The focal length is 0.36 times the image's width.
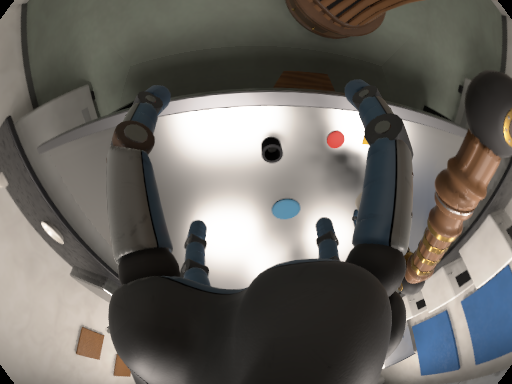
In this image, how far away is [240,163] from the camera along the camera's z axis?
21.77 inches

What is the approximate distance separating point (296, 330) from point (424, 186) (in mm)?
955

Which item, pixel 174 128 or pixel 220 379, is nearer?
pixel 220 379

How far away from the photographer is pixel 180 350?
0.032 m

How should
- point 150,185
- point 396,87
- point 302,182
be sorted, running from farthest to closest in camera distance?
point 396,87, point 302,182, point 150,185

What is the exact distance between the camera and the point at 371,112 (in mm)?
79

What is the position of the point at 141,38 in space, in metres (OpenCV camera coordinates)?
(-0.838, -1.123, 0.842)

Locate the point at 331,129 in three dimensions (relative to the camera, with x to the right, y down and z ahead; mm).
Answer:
(213, -176, 474)

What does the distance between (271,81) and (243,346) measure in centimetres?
137.4

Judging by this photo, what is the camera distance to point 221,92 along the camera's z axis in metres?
0.383

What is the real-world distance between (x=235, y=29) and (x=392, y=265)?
138.9 centimetres

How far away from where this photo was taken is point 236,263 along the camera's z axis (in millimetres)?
958

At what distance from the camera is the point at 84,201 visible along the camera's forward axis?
0.672 meters

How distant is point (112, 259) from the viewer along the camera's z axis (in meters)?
1.342

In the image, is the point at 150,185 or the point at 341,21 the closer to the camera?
the point at 150,185

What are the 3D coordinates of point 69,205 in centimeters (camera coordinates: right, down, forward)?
(-141.4, 10.2, 89.9)

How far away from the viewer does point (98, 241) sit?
1.193m

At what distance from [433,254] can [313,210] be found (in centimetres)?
48.3

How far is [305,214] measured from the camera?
2.293ft

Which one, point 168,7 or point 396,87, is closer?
point 168,7

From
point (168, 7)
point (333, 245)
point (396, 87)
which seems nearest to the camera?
point (333, 245)

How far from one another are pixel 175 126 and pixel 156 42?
1091 mm

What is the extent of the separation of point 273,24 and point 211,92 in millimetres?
998
